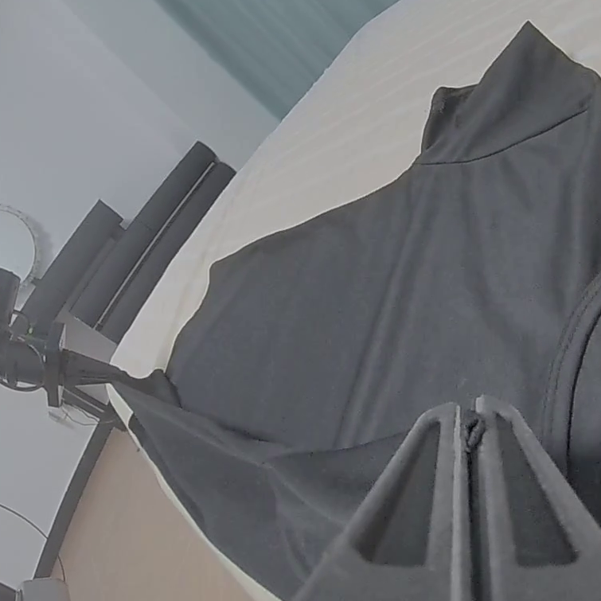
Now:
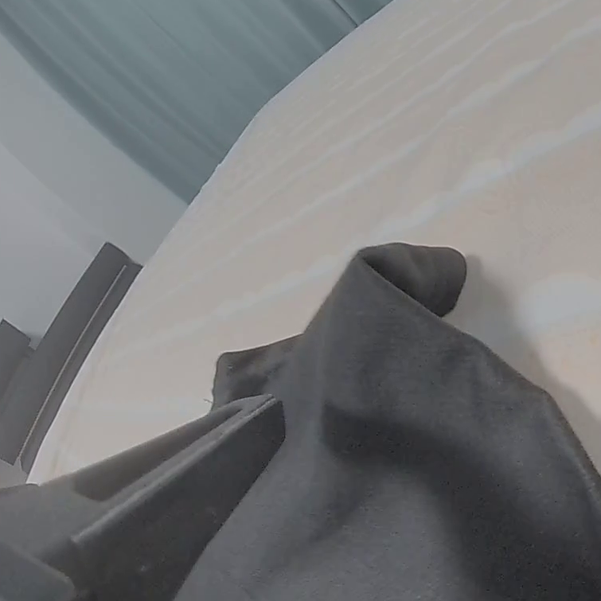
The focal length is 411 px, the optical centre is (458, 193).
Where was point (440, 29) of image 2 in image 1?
out of view
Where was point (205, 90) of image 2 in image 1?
[303, 12]
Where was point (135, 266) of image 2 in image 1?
[224, 166]
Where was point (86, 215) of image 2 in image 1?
[182, 116]
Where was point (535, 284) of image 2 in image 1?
[579, 52]
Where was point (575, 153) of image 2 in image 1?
[600, 17]
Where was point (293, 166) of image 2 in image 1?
[428, 48]
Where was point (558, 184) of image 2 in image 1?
[591, 26]
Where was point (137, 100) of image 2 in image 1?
[237, 18]
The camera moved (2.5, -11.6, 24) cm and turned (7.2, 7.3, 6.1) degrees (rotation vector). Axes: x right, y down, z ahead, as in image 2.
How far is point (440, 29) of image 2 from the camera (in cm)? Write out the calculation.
Same point in image 1: out of view, so can't triangulate
Estimated depth ~ 43.5 cm
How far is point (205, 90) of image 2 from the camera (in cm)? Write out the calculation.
Same point in image 1: (303, 12)
Lens distortion: too large to triangulate
Estimated depth ~ 163.7 cm
